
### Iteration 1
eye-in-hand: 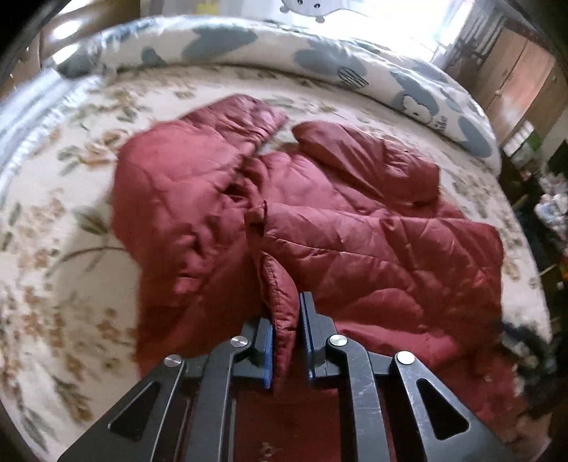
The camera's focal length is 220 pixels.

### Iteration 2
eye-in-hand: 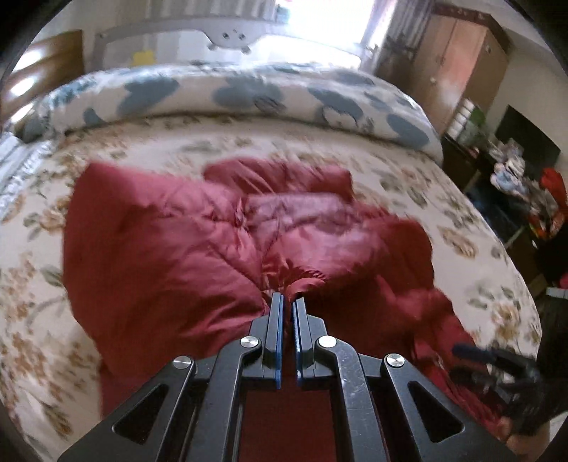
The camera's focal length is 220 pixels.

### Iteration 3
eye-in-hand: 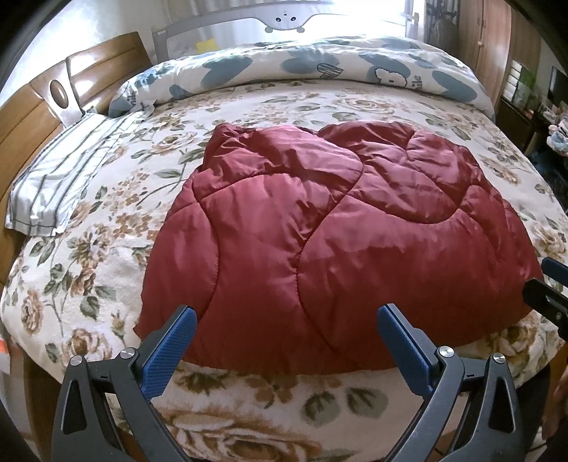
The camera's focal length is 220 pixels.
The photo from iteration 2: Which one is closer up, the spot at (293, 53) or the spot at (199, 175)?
The spot at (199, 175).
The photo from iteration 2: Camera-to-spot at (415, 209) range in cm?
~46.4 cm.
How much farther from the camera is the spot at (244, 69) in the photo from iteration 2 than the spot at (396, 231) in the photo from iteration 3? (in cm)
35.3 cm.
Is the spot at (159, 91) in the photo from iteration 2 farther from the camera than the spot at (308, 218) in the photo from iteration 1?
Yes.
